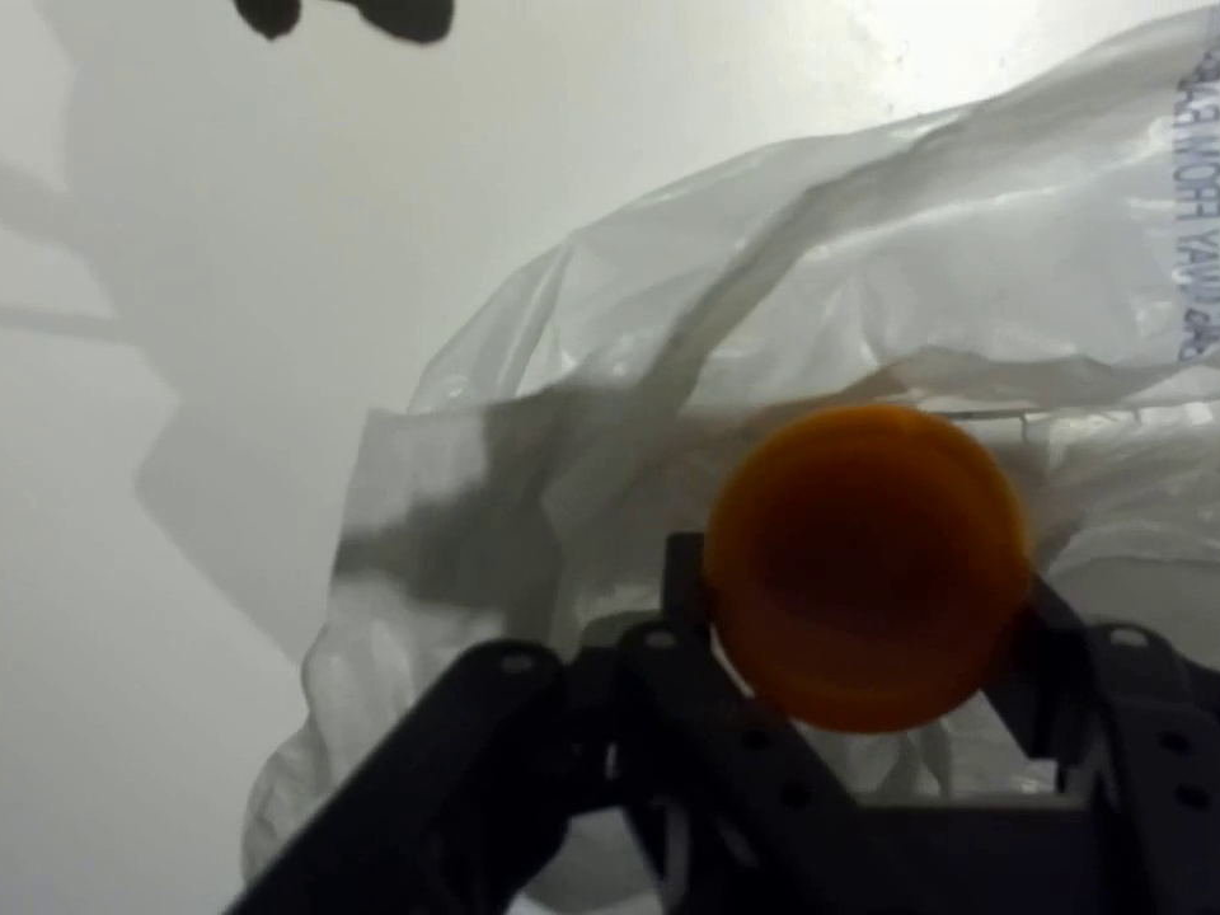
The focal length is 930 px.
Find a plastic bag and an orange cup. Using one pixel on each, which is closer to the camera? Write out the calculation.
Plastic bag: at (1129, 262), depth ≈ 12.5 cm
Orange cup: at (863, 538), depth ≈ 14.8 cm
Depths: 12.5 < 14.8
Closer: plastic bag
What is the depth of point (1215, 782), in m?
0.090
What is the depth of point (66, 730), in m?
0.277
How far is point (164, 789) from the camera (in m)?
0.273
